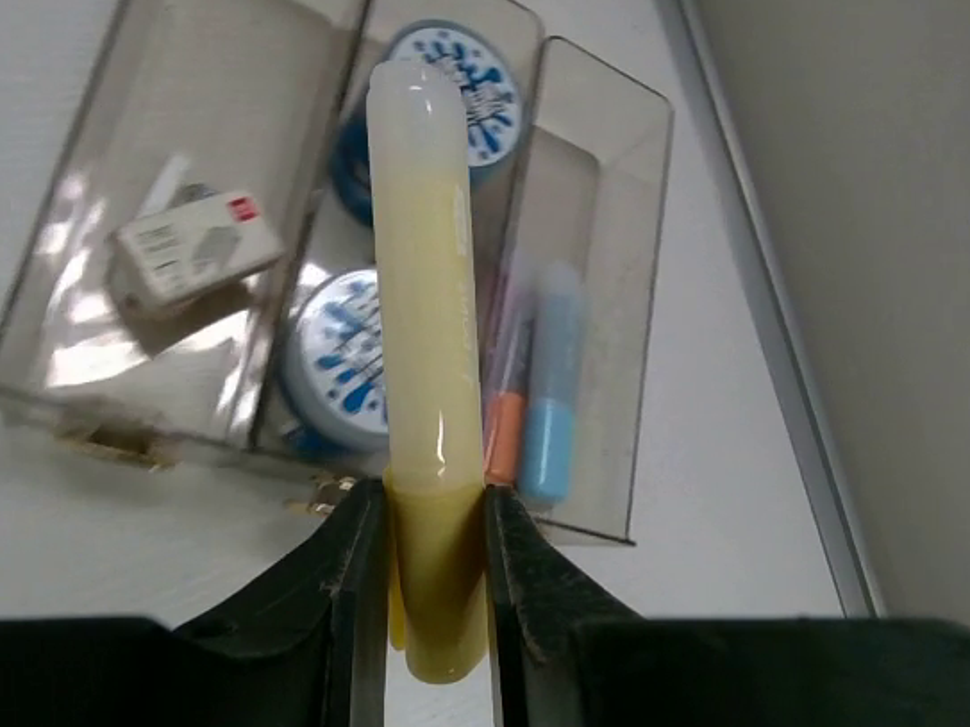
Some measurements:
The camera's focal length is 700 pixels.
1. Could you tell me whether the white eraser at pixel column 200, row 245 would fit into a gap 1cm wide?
No.
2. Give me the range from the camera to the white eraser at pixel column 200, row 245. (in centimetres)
Estimated at 24.6cm.
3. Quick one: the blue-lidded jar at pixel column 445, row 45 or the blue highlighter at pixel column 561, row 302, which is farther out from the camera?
The blue highlighter is the more distant one.
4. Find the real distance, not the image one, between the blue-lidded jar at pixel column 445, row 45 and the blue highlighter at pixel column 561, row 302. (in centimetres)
Somewhere around 13.9cm.
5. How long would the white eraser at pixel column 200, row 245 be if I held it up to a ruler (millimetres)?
My estimate is 55mm.
